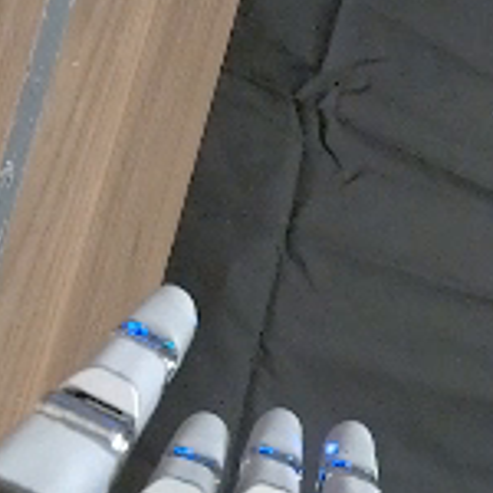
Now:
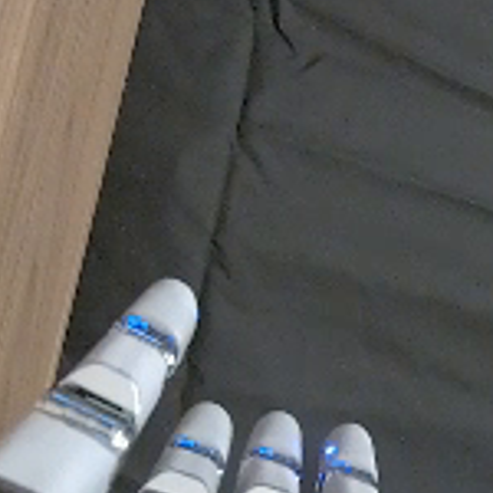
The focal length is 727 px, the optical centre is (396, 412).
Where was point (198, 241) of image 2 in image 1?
[246, 343]
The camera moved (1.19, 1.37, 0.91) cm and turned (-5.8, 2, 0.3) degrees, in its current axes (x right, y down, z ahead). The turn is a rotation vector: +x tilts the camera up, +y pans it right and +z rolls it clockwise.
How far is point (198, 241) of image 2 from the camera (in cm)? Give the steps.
Match in image 1: (246, 343)
Lens distortion: small, but non-square pixels can throw off triangulation
Depth by eye ≈ 58.3 cm
